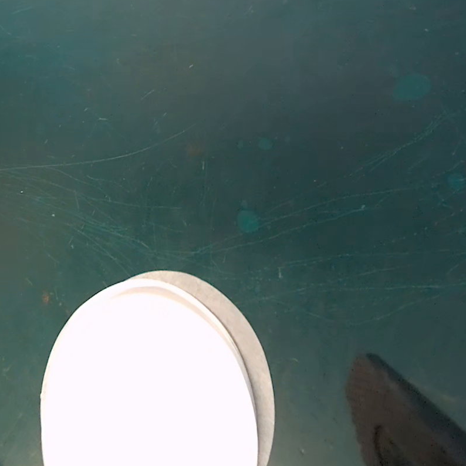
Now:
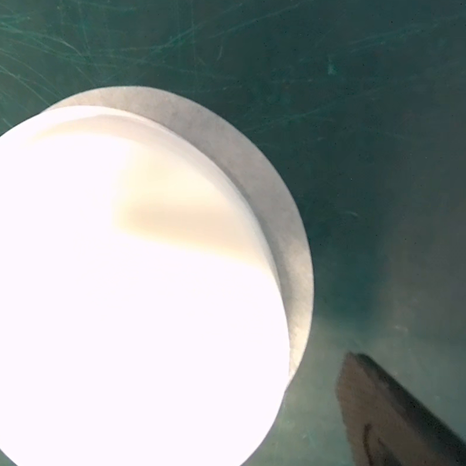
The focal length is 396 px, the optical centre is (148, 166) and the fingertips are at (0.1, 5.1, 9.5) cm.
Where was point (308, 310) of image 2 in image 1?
[271, 424]
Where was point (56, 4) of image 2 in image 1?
[141, 224]
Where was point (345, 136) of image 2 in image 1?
[289, 313]
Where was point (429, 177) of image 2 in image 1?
[335, 341]
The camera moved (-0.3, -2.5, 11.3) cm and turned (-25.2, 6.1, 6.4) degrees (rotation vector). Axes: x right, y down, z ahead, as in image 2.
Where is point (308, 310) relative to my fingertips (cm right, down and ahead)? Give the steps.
In image 1: (271, 424)
Lens distortion: small, but non-square pixels can throw off triangulation
Depth by eye ~ 12.3 cm
Right of the camera ~ 5.0 cm
Down from the camera ~ 4.2 cm
Offset = (right, down, depth) - fingertips = (5.0, 4.2, 12.3) - (0.1, 5.1, 9.5) = (4.9, -0.9, 2.8) cm
Is that point where the fingertips would close? no
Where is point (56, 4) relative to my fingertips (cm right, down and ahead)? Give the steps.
In image 1: (141, 224)
Lens distortion: small, but non-square pixels can throw off triangulation
Depth by eye ~ 13.2 cm
Right of the camera ~ -3.1 cm
Down from the camera ~ -5.0 cm
Offset = (right, down, depth) - fingertips = (-3.1, -5.0, 13.2) - (0.1, 5.1, 9.5) = (-3.2, -10.1, 3.7) cm
Is that point where the fingertips would close? no
